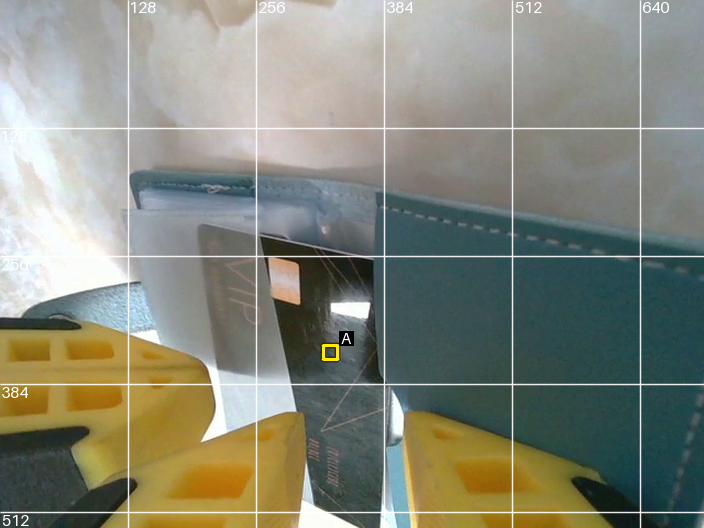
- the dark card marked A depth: 4.0 in.
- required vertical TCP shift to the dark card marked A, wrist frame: 0.4 in up.
